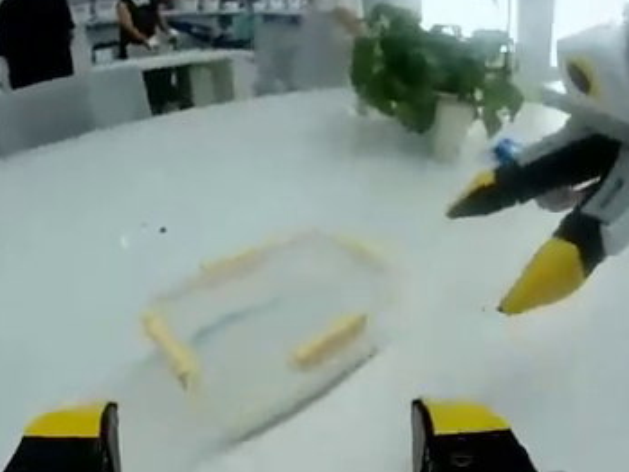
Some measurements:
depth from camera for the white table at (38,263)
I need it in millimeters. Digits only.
365
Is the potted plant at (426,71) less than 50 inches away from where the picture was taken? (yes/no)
yes
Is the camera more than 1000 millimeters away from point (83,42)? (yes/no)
yes
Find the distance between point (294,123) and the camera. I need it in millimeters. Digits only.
890
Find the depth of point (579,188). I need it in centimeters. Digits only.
22.6
